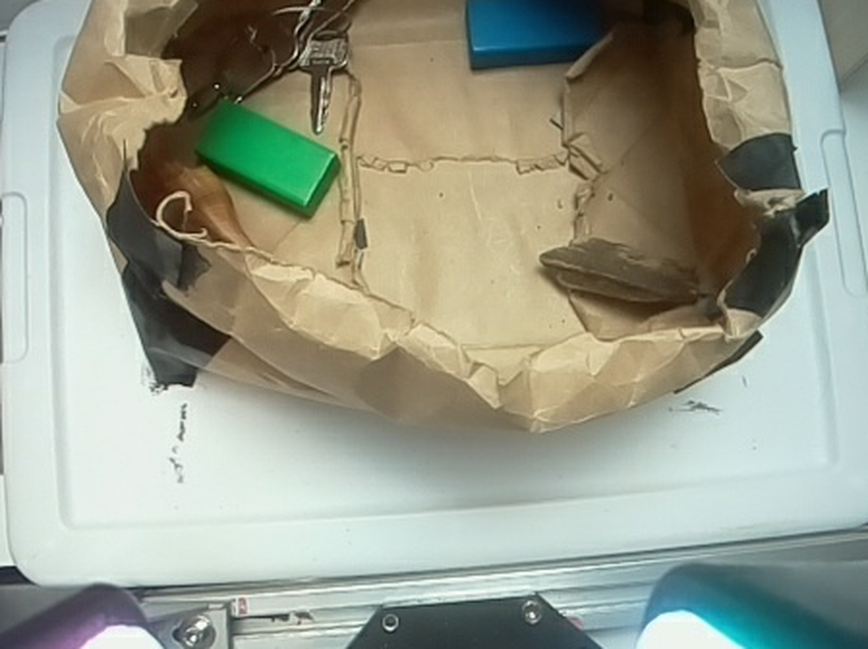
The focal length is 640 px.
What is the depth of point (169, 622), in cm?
29.6
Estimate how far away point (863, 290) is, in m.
0.294
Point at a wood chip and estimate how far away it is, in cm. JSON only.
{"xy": [623, 275], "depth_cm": 27.6}
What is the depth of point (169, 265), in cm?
19.7
